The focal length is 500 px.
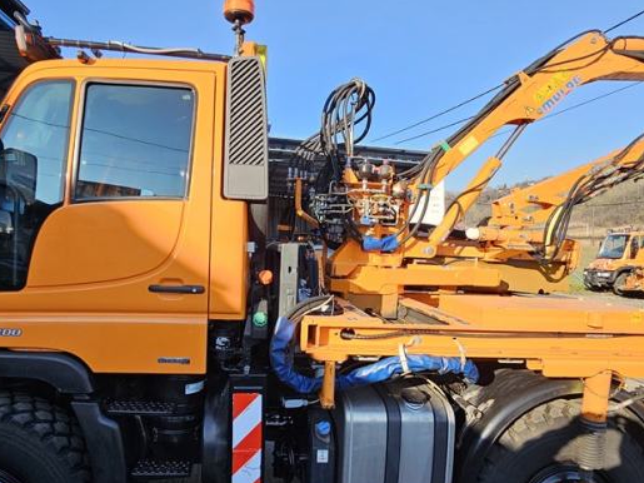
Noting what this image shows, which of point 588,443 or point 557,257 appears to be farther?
point 557,257

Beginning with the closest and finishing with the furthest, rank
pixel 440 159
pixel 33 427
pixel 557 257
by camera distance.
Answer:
pixel 33 427, pixel 440 159, pixel 557 257

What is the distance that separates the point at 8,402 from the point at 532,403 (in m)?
2.58

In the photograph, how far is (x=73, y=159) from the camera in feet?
7.81

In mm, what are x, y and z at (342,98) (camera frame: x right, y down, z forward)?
(134, -1092, 3924)

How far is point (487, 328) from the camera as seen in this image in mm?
2586

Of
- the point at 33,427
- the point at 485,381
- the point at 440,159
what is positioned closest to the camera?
the point at 33,427

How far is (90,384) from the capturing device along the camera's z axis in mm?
2281

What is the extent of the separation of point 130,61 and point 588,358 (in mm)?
2785

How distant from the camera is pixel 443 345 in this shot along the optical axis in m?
2.53

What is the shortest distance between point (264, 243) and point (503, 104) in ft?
9.38

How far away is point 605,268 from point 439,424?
19.2 metres

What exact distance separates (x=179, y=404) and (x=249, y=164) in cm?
128

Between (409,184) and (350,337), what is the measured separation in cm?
257

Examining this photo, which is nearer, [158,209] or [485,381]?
[158,209]

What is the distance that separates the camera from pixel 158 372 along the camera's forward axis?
2.37 metres

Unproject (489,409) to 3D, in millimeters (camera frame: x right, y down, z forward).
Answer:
(854, 875, 2614)

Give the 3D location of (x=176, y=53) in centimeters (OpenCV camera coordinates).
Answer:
(-81, -104, 276)

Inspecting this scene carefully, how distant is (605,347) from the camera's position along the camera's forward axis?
104 inches

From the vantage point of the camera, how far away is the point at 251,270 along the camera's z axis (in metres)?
2.79

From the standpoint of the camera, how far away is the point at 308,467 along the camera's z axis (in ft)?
8.23

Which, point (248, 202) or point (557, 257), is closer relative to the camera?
point (248, 202)

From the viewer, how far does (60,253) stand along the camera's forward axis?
7.69 feet
